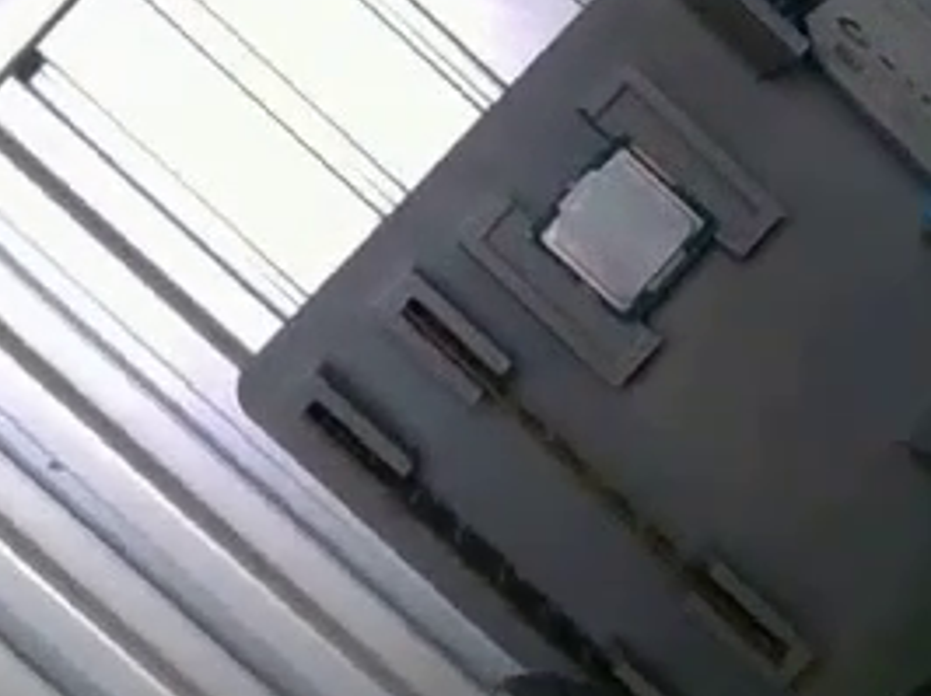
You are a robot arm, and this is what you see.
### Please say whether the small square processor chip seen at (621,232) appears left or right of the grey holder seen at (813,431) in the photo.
Left

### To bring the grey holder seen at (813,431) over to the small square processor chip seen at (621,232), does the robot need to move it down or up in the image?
Up

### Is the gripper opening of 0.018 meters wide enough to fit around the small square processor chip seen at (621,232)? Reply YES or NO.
NO

